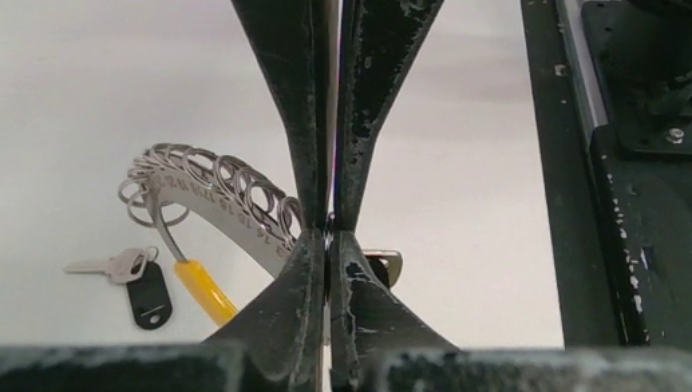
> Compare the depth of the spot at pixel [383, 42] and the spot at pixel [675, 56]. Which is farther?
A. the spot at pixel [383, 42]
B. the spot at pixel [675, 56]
B
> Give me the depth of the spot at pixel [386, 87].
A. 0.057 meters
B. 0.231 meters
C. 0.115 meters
C
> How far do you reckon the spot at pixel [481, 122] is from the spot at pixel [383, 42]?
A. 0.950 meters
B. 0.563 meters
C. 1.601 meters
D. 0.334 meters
D
